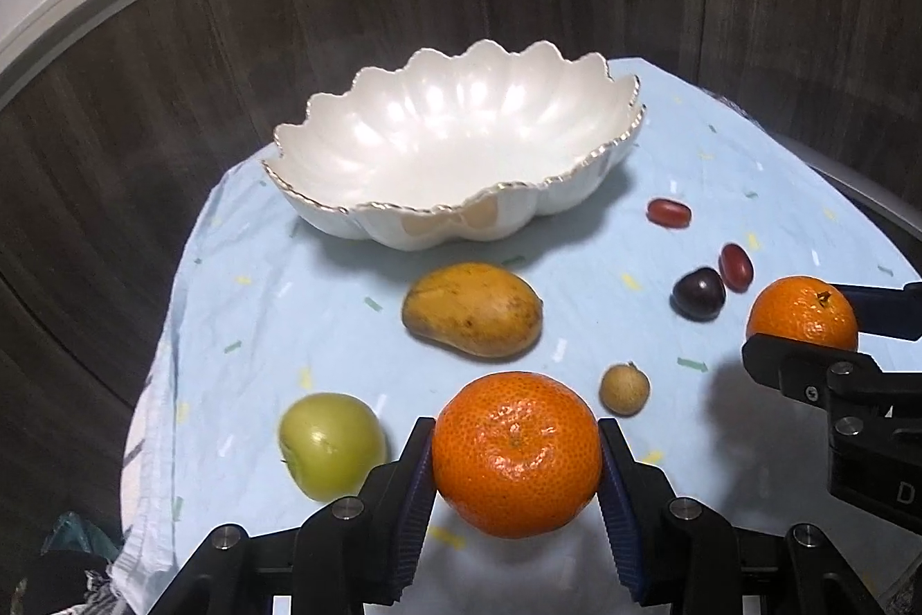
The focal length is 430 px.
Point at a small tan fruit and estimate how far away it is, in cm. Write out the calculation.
Pixel: (626, 388)
Opposite edges: (608, 408), (640, 370)
Apparent size = √((640 − 608)² + (408 − 370)²) = 50 px
Physical size ≈ 2.2 cm
Distance from the camera = focal length × physical size ÷ apparent size = 430 × 2.2 ÷ 50 = 18.9 cm
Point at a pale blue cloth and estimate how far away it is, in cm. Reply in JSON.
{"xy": [284, 310], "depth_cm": 24.7}
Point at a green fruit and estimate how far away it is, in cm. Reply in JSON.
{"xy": [330, 435], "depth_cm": 14.9}
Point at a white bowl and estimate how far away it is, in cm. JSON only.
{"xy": [441, 148], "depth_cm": 34.6}
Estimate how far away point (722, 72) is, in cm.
43.2
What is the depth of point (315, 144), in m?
0.31
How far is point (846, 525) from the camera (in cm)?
13.4
